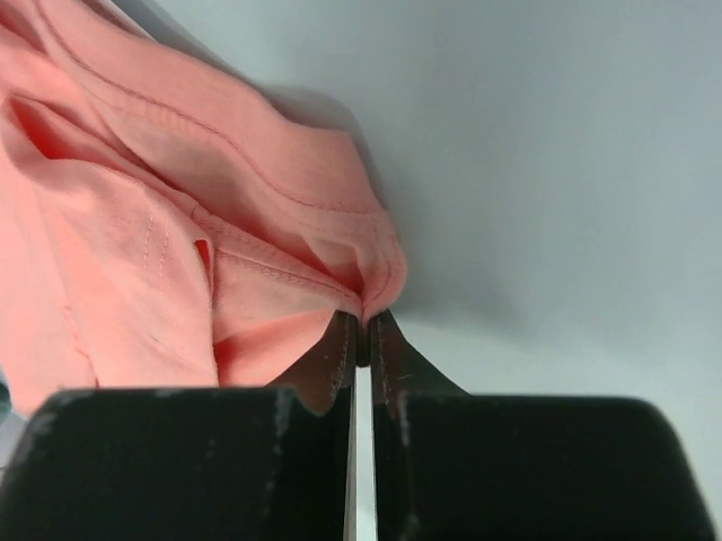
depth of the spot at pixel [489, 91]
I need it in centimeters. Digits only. 11.5
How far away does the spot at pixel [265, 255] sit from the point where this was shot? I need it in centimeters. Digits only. 14.6
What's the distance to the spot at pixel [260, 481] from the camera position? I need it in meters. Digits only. 0.030
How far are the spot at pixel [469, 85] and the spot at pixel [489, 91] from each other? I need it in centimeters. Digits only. 0.5
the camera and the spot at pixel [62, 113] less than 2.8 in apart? No.
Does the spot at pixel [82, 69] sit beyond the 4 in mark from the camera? Yes.
